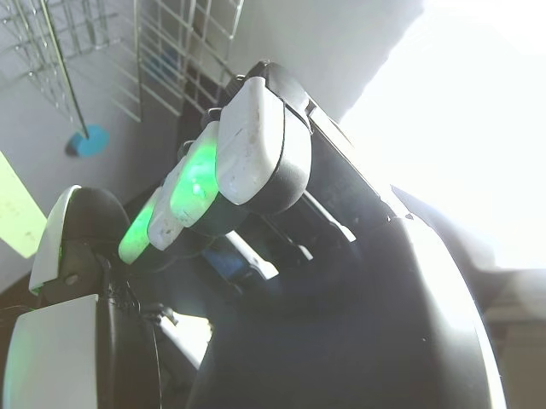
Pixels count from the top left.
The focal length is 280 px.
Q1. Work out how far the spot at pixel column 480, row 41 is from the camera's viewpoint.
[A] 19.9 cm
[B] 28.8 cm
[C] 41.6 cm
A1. B

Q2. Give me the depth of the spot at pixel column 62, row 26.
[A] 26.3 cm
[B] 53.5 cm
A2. A

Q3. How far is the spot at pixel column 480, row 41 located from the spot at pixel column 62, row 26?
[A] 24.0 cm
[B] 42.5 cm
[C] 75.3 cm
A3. B

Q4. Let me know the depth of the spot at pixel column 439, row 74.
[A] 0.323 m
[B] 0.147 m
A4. A

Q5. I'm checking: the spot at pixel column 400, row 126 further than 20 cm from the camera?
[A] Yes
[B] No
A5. A

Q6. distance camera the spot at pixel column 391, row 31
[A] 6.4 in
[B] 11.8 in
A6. B

